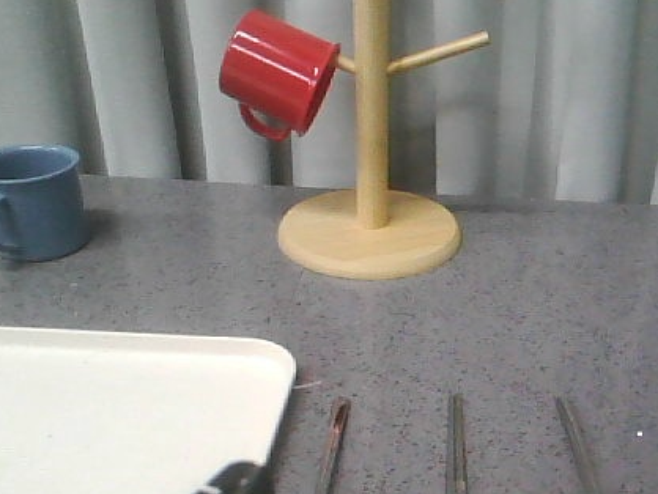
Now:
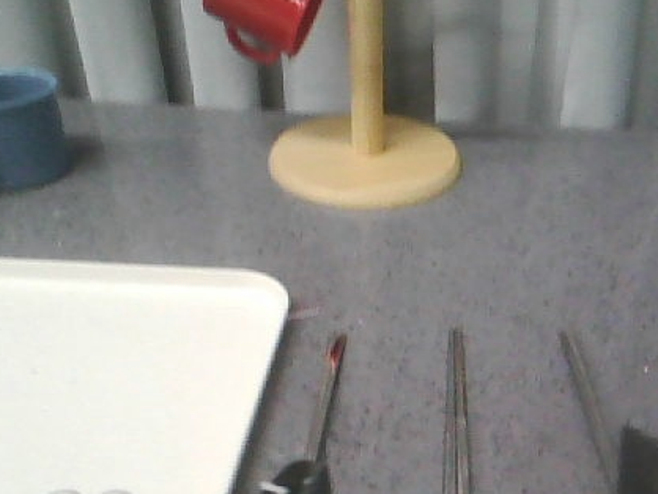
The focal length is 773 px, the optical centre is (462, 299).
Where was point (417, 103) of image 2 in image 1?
[419, 177]
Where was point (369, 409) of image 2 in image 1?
[371, 474]
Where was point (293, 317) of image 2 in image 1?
[299, 384]
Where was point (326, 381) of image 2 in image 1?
[330, 447]
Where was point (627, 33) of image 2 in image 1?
[618, 113]
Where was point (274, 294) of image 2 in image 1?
[281, 362]
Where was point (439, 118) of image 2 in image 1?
[441, 192]
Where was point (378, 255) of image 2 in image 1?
[381, 323]
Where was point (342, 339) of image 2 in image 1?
[346, 405]
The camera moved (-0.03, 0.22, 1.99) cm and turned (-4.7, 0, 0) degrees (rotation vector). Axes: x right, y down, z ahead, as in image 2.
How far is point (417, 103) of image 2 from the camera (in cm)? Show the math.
Match in image 1: (419, 177)
Lens distortion: small
Without the rotation = (419, 177) rotated by (4.7, 0, 0) degrees = (418, 111)
Disparity in y = 111 - 103 = 8 px, too small to triangulate
Depth by eye ≈ 70.8 cm
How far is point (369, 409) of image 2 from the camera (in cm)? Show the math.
Match in image 1: (371, 474)
Lens distortion: small
Without the rotation = (371, 474) rotated by (4.7, 0, 0) degrees = (372, 408)
Disparity in x = 372 - 369 = 3 px, too small to triangulate
Depth by eye ≈ 39.5 cm
